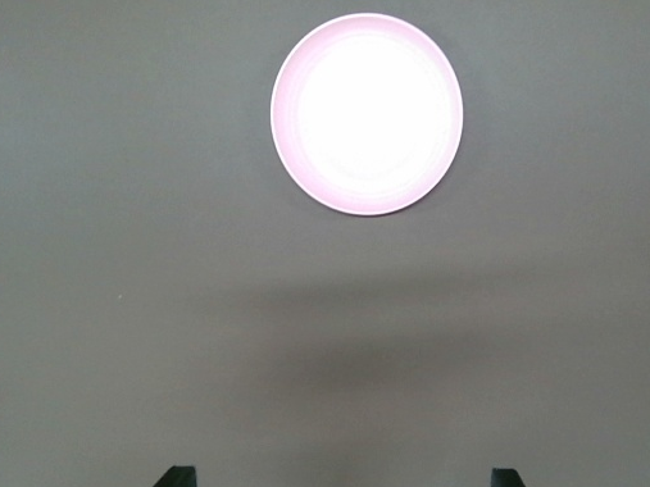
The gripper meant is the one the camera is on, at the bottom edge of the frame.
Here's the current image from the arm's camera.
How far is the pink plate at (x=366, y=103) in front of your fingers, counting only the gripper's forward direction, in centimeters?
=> 37.7cm
